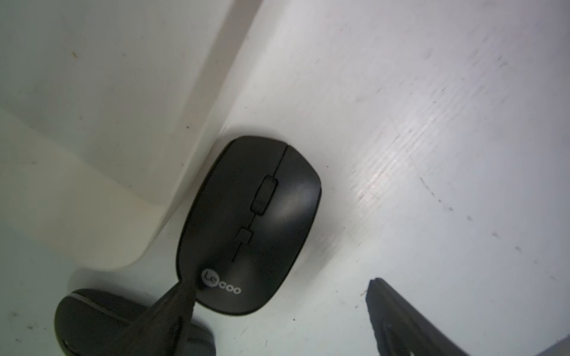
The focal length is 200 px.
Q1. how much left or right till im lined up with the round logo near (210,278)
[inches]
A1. 1.5 inches left.

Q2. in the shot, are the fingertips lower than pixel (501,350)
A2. No.

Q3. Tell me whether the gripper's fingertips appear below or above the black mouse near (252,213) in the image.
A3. Below.

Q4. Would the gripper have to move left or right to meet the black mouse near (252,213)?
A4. Left.

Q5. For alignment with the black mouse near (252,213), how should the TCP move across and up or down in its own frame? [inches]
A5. 0.6 inches left, 1.1 inches up.

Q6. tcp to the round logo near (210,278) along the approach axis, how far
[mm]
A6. About 7 millimetres.

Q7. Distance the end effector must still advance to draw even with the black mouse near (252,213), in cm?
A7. About 1.8 centimetres.

